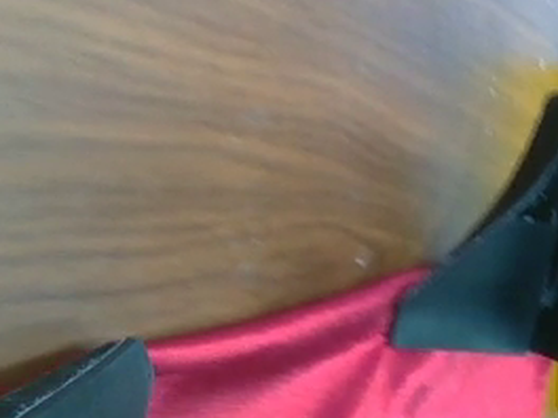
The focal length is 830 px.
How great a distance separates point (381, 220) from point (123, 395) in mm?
132

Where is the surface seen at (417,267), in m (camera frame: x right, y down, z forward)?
(0.048, 0.020, 0.282)

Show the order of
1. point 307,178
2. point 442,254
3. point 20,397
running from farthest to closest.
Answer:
point 442,254
point 307,178
point 20,397

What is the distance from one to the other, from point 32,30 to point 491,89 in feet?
0.817

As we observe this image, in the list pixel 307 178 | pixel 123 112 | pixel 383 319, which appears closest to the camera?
pixel 123 112

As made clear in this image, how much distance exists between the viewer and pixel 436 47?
0.298 m

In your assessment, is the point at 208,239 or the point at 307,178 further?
the point at 307,178

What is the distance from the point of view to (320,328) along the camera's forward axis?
222 mm

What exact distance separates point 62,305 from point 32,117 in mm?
32

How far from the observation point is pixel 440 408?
301 millimetres

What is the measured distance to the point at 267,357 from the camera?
0.201 m

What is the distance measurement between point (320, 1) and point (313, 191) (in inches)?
2.03

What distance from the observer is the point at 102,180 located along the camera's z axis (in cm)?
15.7

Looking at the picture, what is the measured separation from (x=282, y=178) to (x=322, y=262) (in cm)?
3.0

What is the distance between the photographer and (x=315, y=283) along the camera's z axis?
223 millimetres

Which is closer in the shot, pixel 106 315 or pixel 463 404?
pixel 106 315

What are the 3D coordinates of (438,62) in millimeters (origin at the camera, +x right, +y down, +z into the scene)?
(59, -54, 300)

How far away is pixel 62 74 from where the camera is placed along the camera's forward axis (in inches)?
5.90

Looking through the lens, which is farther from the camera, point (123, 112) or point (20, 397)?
point (123, 112)

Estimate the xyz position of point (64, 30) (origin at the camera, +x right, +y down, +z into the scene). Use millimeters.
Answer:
(-36, -31, 150)

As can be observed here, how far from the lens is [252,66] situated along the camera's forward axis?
7.80 inches

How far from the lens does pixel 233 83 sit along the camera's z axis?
0.191 metres

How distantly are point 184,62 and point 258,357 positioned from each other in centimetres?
7.0
